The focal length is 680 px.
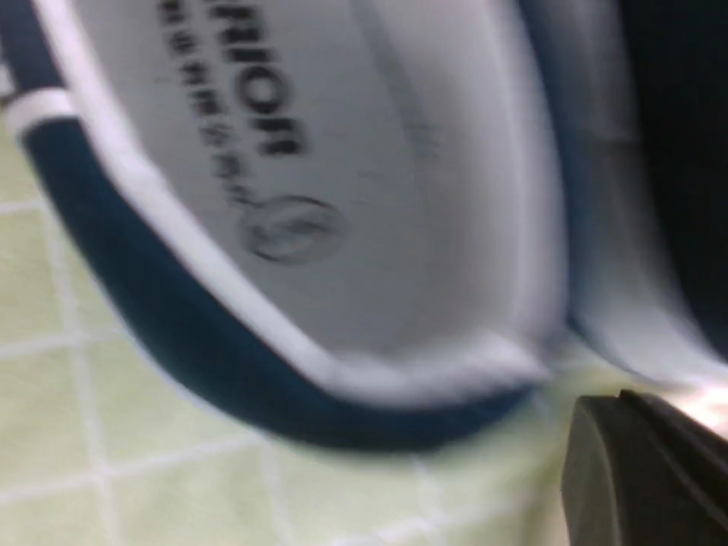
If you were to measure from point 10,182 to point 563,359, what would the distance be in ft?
0.610

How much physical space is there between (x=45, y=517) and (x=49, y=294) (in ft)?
0.209

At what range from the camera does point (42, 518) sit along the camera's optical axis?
7.63 inches

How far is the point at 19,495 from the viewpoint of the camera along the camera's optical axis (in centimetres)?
19.3

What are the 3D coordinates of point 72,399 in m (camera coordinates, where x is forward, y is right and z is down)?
(0.198, -0.085, 0.037)

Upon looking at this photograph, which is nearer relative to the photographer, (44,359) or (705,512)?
(705,512)

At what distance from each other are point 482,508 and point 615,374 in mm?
67

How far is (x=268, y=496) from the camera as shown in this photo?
211 mm

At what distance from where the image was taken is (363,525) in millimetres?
218

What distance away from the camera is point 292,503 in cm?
21.3

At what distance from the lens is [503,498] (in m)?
0.232

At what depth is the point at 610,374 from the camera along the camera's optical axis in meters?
0.245

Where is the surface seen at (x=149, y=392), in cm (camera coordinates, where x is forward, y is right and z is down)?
(20.4, -6.4, 3.6)

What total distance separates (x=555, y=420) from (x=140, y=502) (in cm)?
13.8

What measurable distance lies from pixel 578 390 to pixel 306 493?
101mm

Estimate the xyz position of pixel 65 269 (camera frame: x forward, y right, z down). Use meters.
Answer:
(0.200, -0.088, -0.001)

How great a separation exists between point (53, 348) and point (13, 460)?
0.033 metres

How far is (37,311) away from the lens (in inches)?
7.76

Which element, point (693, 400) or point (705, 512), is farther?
point (693, 400)

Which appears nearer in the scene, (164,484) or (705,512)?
(705,512)

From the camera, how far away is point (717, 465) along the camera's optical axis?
90 millimetres
